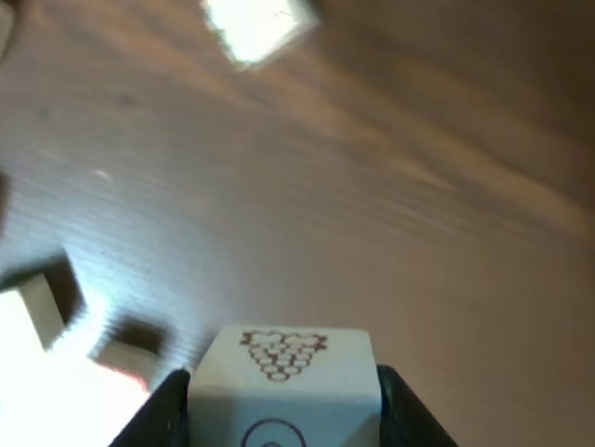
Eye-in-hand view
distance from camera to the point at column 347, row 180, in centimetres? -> The camera is 24.7 cm from the point at column 347, row 180.
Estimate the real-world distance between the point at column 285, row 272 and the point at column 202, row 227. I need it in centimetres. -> Straight line: 4.6 cm.
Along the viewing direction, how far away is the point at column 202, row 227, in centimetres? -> It's about 24.1 cm away.
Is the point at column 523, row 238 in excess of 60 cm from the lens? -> no
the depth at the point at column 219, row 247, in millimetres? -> About 243 mm.
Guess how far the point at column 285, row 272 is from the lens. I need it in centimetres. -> The camera is 24.9 cm from the point at column 285, row 272.
